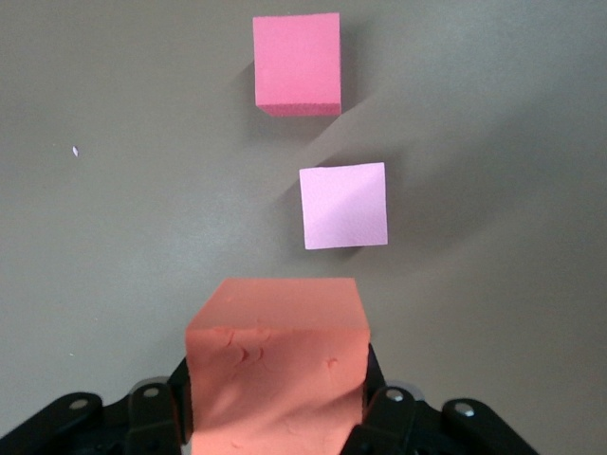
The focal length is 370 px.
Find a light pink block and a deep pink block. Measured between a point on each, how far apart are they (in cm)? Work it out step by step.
Light pink block: pixel (343, 205), depth ~ 26.5 cm
Deep pink block: pixel (297, 63), depth ~ 25.3 cm
Difference in the image plane ~ 10.2 cm
Depth difference = 26.5 - 25.3 = 1.2 cm
Distance = sqrt(difference in the image plane**2 + depth difference**2) = sqrt(10.2**2 + 1.2**2) = 10.3 cm
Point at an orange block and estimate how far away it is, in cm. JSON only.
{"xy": [275, 360], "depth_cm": 12.1}
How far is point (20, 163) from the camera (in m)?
0.347
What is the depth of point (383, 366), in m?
0.347
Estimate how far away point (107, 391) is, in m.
0.380
